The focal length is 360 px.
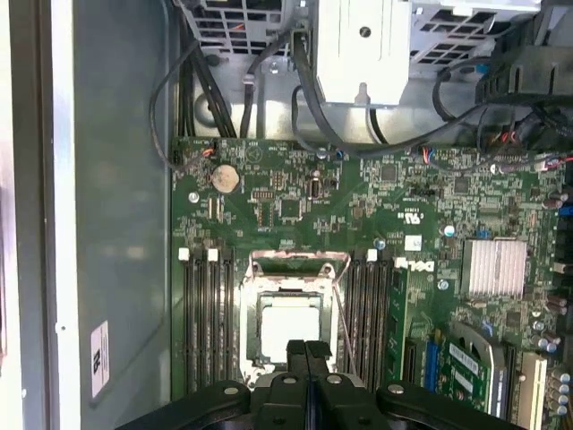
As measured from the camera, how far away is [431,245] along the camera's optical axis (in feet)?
0.914

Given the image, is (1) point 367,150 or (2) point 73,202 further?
(1) point 367,150

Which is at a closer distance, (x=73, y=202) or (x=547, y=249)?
(x=73, y=202)

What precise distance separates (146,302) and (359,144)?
0.614 ft

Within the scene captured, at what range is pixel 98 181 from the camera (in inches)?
6.02

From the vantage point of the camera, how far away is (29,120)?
112mm

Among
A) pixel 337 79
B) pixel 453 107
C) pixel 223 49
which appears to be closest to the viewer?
pixel 337 79

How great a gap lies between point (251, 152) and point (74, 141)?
0.158 m

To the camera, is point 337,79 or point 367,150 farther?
point 367,150

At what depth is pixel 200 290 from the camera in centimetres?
27.0

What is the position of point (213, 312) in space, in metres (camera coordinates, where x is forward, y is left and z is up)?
(0.273, 0.055, -0.071)

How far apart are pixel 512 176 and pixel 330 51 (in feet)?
0.624

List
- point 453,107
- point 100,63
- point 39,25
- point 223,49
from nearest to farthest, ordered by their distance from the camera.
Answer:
point 39,25 → point 100,63 → point 223,49 → point 453,107

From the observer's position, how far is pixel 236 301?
0.273 m

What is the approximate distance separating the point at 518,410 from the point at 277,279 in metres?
0.231

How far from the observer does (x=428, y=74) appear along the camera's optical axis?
282mm

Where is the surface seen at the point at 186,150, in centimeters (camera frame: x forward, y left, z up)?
(26.4, 7.3, 5.2)

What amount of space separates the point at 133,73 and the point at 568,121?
0.270 meters

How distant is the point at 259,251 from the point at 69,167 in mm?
170

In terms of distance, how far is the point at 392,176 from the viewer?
273 mm

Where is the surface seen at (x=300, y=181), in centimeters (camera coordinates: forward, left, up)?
(27.0, -1.2, 2.9)

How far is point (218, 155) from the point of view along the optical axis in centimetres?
26.5

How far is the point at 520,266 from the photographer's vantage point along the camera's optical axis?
0.895ft
